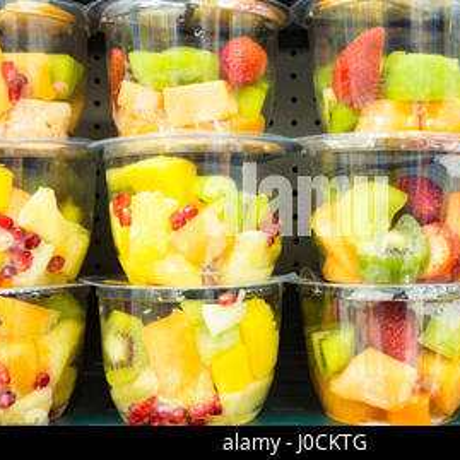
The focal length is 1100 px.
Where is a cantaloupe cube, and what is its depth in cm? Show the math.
Pixel: (178, 359)
Endpoints: (161, 320), (194, 404)
Apparent size = sqrt((194 - 161)**2 + (404 - 320)**2) = 90 px
Real size ~ 5.3 cm
Depth = focal length * real size / apparent size = 1100 * 5.3 / 90 = 64.8 cm
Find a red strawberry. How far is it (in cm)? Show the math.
Pixel: (359, 69)
Endpoints: (347, 105), (375, 28)
Apparent size = sqrt((375 - 347)**2 + (105 - 28)**2) = 82 px
Real size ~ 4.9 cm
Depth = focal length * real size / apparent size = 1100 * 4.9 / 82 = 65.7 cm
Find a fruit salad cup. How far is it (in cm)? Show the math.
Pixel: (188, 351)
Endpoints: (103, 353), (276, 349)
Apparent size = sqrt((276 - 103)**2 + (353 - 349)**2) = 173 px
Real size ~ 10.2 cm
Depth = focal length * real size / apparent size = 1100 * 10.2 / 173 = 64.9 cm
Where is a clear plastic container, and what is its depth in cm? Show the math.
Pixel: (195, 207)
Endpoints: (110, 206), (277, 207)
Apparent size = sqrt((277 - 110)**2 + (207 - 206)**2) = 167 px
Real size ~ 10.0 cm
Depth = focal length * real size / apparent size = 1100 * 10.0 / 167 = 65.9 cm
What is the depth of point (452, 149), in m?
0.659
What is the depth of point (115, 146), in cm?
66.7
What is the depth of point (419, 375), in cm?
64.8
